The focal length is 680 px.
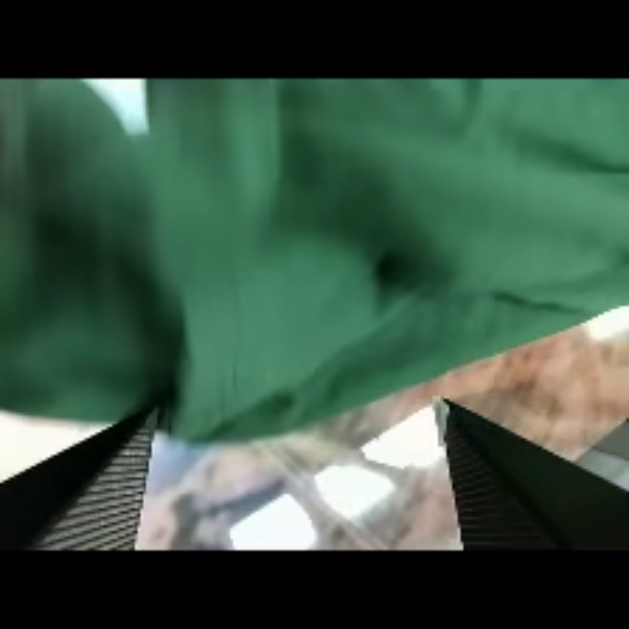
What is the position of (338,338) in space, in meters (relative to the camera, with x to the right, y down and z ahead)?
(0.021, 0.006, 0.319)

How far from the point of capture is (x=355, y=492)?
357 millimetres

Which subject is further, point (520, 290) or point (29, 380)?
point (520, 290)

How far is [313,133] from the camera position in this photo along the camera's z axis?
10.89 inches

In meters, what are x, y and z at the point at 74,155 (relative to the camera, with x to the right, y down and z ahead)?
(-0.076, -0.059, 0.235)

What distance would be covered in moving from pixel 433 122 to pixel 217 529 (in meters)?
0.21

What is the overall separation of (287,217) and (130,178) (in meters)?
0.07

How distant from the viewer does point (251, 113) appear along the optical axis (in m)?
0.26

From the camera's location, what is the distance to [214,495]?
315mm

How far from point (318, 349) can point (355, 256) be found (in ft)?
0.15

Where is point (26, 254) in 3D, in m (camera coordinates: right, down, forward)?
(-0.096, -0.026, 0.243)

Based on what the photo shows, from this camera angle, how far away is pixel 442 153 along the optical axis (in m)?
0.31

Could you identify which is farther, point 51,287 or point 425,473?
point 425,473

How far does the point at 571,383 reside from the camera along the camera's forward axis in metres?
0.42

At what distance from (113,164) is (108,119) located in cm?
1.5

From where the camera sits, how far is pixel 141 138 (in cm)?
24.4

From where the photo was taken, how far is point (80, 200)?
241mm

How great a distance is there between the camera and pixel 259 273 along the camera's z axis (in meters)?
0.29

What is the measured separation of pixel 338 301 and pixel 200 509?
4.56 inches

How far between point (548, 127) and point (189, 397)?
224mm
